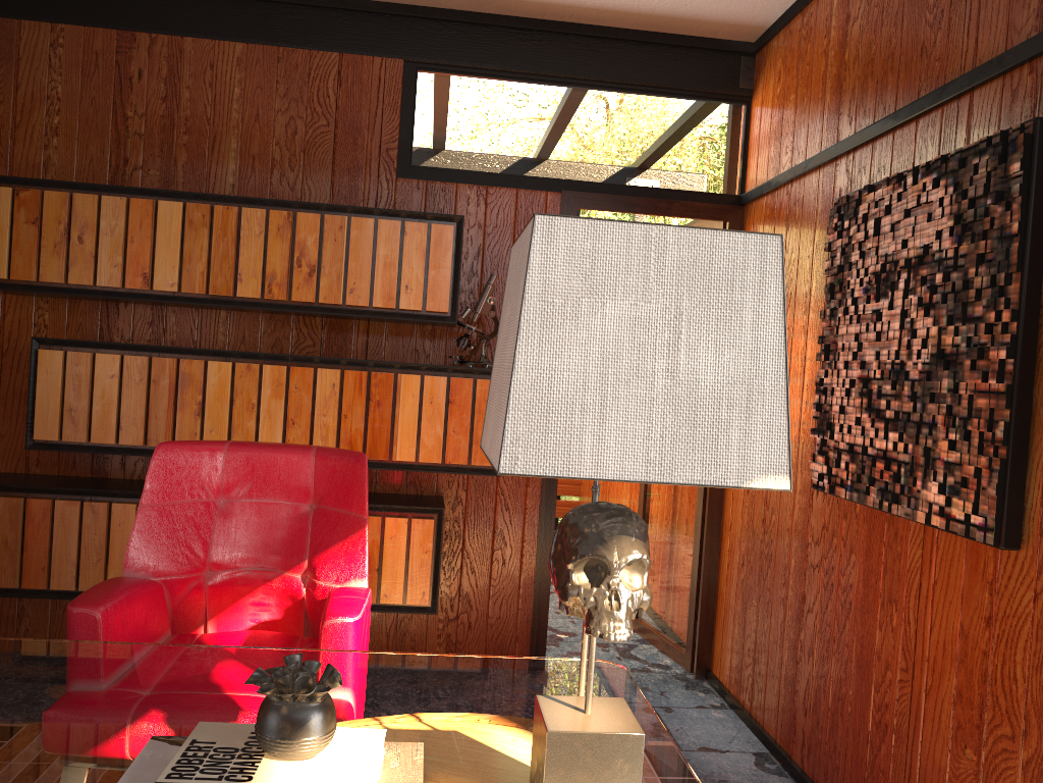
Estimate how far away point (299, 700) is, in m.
1.07
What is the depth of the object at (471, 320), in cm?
335.8
